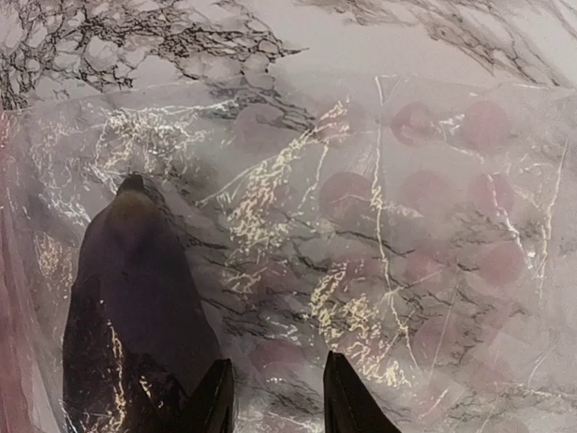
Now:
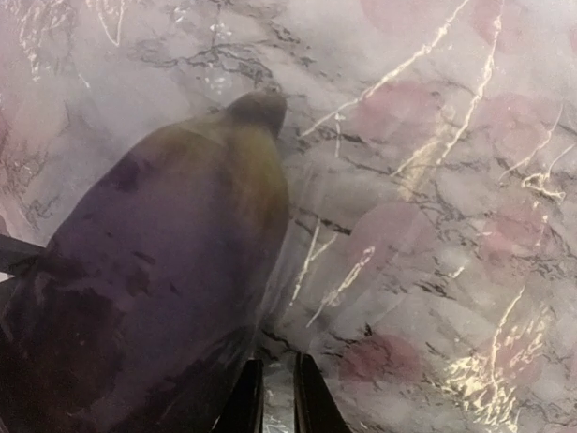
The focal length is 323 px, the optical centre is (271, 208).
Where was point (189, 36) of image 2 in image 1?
[114, 161]
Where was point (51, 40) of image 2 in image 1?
[11, 131]
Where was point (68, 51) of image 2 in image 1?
[26, 147]
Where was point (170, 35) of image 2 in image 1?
[101, 157]
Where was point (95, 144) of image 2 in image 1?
[52, 230]
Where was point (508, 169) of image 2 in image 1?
[306, 263]
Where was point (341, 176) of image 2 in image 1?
[202, 268]
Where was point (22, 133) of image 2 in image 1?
out of view
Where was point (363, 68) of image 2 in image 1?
[218, 200]
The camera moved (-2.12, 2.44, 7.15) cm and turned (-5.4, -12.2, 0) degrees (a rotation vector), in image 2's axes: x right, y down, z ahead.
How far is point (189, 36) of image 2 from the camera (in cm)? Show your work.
In image 1: (114, 161)
Lens distortion: too large to triangulate
Depth by eye: about 11.4 cm
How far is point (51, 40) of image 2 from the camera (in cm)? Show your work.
In image 1: (11, 131)
Lens distortion: too large to triangulate
Depth by eye: about 14.8 cm
